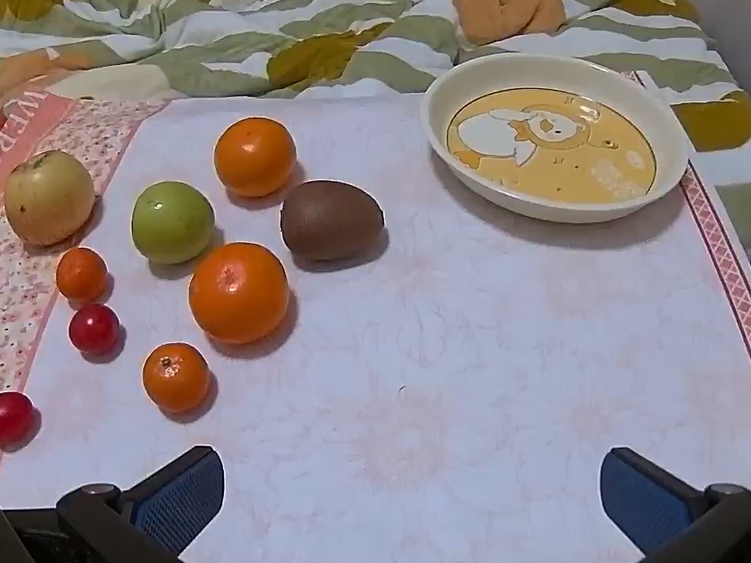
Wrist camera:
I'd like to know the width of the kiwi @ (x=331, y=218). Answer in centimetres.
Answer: Approximately 6 cm.
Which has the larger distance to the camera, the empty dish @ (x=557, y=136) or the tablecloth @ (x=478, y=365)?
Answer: Farther: the empty dish
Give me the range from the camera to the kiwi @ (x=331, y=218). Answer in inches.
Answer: 14 in from the camera.
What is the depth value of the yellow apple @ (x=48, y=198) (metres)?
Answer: Estimated at 0.36 m.
